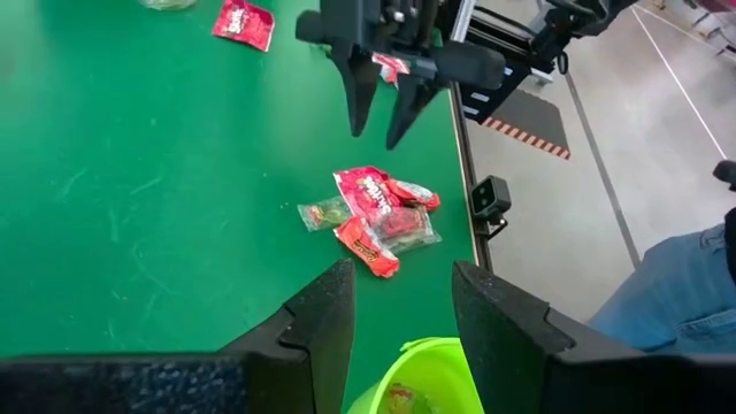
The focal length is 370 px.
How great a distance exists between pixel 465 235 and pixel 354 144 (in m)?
0.188

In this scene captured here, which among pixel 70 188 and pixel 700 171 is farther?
pixel 700 171

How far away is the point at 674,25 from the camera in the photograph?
409.7 centimetres

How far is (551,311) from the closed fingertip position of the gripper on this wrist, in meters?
0.044

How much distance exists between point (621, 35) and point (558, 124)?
216.8 cm

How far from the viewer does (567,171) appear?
2172 millimetres

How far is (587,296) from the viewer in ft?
5.680

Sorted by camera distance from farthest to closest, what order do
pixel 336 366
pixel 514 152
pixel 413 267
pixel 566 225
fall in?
pixel 514 152 > pixel 566 225 > pixel 413 267 > pixel 336 366

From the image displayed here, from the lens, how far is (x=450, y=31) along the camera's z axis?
0.722 meters

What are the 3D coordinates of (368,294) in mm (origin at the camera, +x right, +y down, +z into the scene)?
(-3, 89, 395)

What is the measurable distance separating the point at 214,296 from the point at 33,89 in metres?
0.279

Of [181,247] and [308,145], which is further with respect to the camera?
[308,145]

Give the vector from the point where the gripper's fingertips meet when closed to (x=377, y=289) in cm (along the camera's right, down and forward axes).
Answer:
(-0.3, 6.6, 29.3)

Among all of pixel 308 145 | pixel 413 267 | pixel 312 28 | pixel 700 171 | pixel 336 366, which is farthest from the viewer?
pixel 700 171

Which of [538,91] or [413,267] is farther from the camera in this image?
[538,91]

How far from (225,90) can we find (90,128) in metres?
0.150

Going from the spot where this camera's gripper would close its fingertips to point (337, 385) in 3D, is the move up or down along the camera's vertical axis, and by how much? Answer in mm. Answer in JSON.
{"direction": "down", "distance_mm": 18}

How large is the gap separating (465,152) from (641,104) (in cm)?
332.5

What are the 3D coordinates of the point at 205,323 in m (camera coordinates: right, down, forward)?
(-0.145, 0.099, 0.323)

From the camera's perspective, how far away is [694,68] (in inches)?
146.69

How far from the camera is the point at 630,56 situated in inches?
136.81

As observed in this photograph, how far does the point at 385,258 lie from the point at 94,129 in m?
0.325

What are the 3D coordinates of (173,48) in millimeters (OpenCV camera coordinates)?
(-246, -201, 458)

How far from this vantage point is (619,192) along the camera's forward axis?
2.271 m

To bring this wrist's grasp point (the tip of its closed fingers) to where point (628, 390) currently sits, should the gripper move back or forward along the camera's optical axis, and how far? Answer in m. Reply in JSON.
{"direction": "back", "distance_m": 0.066}

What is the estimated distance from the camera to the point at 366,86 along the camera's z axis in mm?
353

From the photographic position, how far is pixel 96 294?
0.303m
